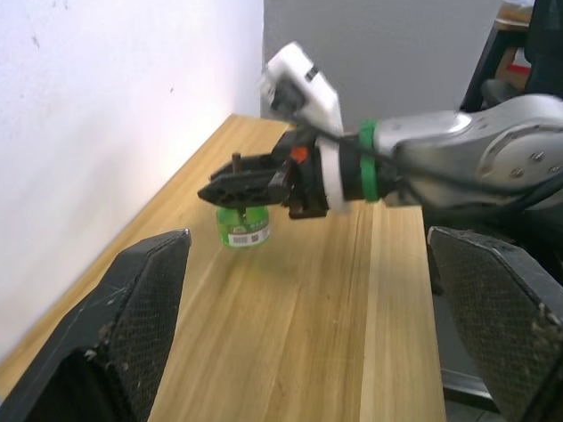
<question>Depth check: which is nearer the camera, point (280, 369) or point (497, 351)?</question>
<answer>point (497, 351)</answer>
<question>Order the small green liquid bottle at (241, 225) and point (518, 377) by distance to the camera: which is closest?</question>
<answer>point (518, 377)</answer>
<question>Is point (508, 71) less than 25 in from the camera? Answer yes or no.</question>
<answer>no</answer>
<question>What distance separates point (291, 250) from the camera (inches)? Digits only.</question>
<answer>13.0</answer>
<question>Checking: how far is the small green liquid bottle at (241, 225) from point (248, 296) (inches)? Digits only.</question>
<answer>2.3</answer>
